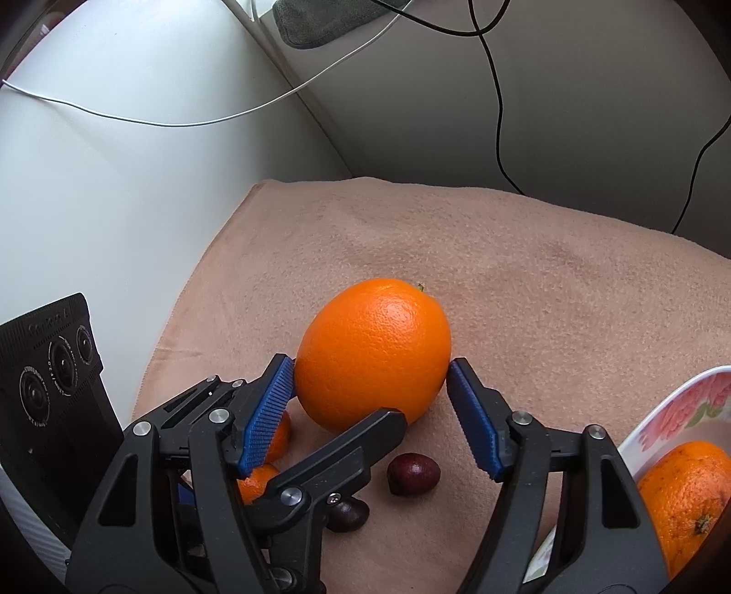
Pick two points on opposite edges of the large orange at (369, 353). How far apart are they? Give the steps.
Real size ≈ 6.4 cm
Opposite edges: (295, 363), (450, 343)
Apparent size = √((450 - 295)² + (363 - 343)²) = 156 px
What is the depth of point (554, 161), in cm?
22.9
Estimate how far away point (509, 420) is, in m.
0.07
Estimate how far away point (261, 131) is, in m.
0.30
